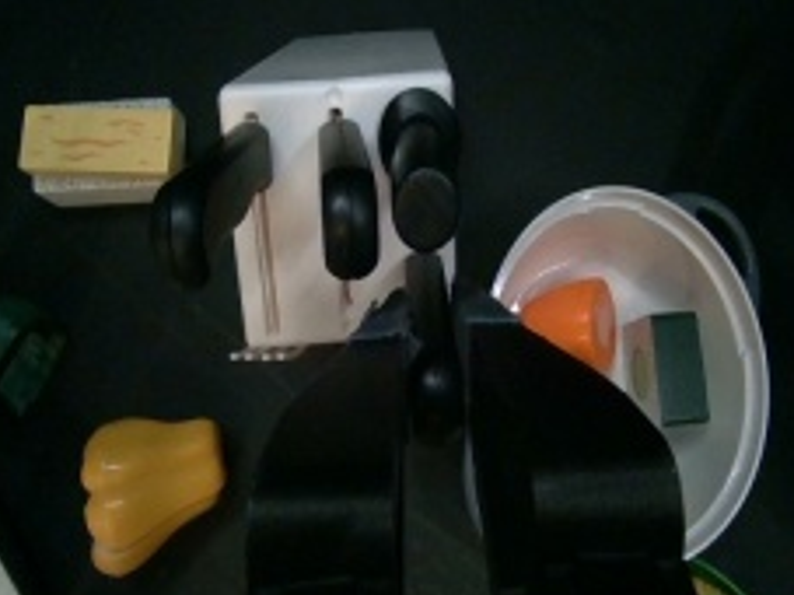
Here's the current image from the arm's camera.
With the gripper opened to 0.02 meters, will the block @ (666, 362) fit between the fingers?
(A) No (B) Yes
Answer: (A) No
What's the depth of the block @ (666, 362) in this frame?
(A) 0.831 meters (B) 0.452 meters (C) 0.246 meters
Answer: (C) 0.246 meters
